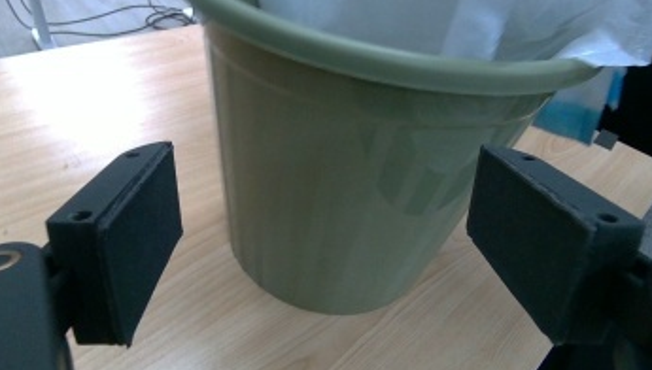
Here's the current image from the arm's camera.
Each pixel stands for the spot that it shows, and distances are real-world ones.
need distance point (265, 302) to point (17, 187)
about 9.0 in

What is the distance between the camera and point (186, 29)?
about 23.6 in

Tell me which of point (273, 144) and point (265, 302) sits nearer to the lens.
point (273, 144)

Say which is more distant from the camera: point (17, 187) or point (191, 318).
point (17, 187)

